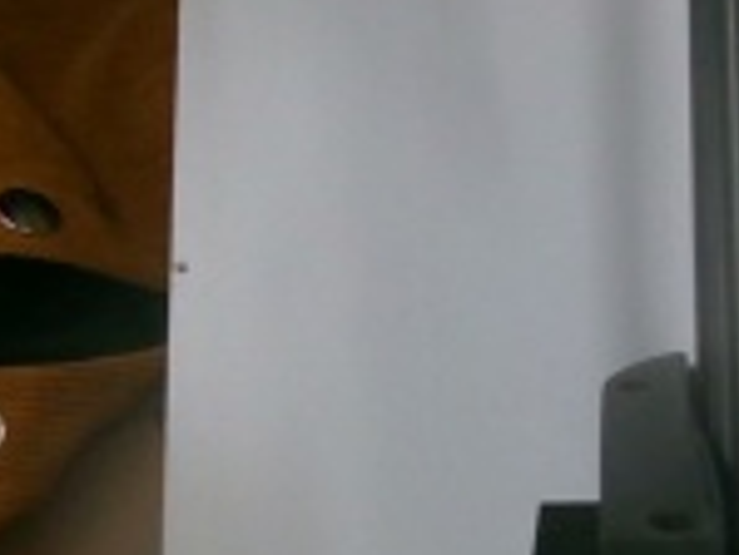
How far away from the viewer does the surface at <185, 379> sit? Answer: The distance between the lens and the surface at <185, 379> is 207 millimeters.
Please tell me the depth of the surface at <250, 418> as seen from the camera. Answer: The distance between the lens and the surface at <250, 418> is 199 millimeters.
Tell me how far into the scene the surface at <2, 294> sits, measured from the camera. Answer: In this image, the depth of the surface at <2, 294> is roughly 258 millimeters.
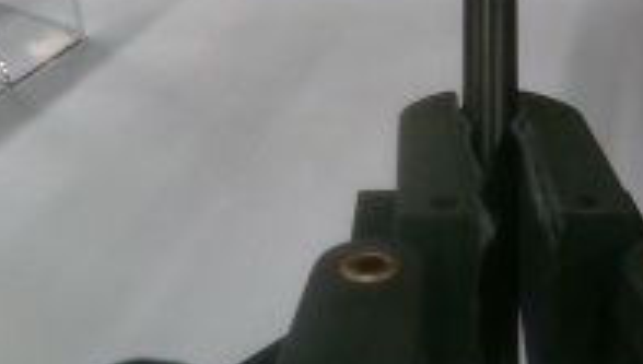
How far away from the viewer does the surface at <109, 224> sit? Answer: The distance between the lens and the surface at <109, 224> is 237 millimeters.
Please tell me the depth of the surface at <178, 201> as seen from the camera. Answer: The distance between the lens and the surface at <178, 201> is 244 millimeters.
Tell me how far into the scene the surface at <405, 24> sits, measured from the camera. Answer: In this image, the depth of the surface at <405, 24> is roughly 320 millimeters.
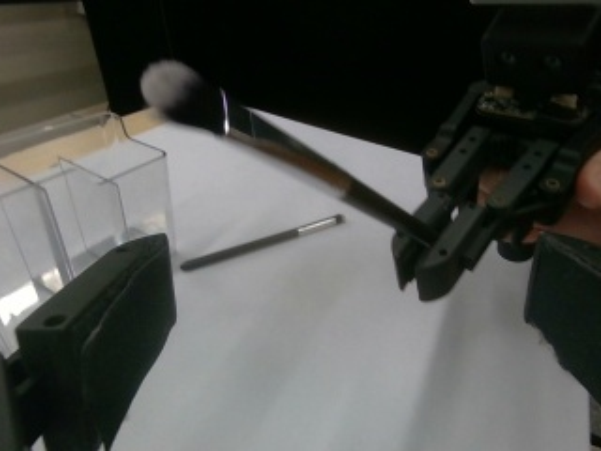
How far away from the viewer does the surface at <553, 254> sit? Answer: The distance between the lens and the surface at <553, 254> is 80 millimeters.
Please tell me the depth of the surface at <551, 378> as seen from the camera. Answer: The distance between the lens and the surface at <551, 378> is 254 millimeters.
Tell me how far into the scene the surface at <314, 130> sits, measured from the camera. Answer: In this image, the depth of the surface at <314, 130> is roughly 550 millimeters.
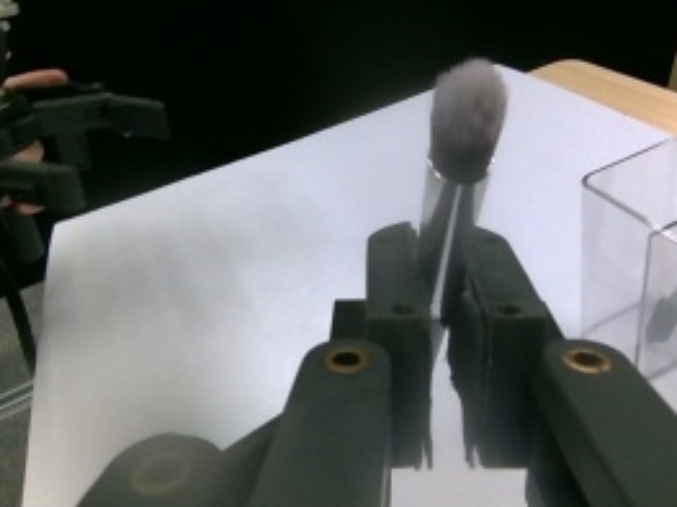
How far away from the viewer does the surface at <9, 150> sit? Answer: The distance between the lens and the surface at <9, 150> is 331 millimeters.
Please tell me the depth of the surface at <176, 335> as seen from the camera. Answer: The distance between the lens and the surface at <176, 335> is 381 millimeters.
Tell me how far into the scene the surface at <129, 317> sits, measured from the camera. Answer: In this image, the depth of the surface at <129, 317> is roughly 408 millimeters.
